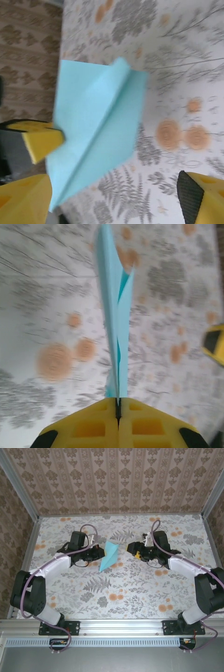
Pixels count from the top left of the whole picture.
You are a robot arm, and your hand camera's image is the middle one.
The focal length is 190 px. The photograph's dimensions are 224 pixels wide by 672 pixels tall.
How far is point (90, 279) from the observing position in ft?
0.82

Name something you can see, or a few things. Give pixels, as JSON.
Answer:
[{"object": "plane", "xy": [114, 316]}]

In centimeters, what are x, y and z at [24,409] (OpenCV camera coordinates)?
(-8.4, 7.1, 18.7)

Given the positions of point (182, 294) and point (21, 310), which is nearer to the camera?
point (21, 310)

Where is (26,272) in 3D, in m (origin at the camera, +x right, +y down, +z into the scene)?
(-0.086, -0.063, 0.194)

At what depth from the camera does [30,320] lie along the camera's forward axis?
0.640ft

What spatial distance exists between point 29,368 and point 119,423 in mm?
151

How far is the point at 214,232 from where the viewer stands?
603 mm

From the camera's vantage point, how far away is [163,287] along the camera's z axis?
0.38m

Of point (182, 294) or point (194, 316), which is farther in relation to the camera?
point (194, 316)

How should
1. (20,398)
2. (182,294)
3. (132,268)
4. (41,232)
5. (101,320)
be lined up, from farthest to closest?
(182,294) → (132,268) → (101,320) → (41,232) → (20,398)

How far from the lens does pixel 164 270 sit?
0.38m

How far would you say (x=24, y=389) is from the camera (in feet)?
0.62

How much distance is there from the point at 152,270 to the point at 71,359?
0.739 feet

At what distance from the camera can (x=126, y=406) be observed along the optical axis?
81mm

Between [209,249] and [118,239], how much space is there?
40.0 centimetres

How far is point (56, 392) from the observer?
0.21 meters

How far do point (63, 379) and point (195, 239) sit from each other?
48.6 centimetres
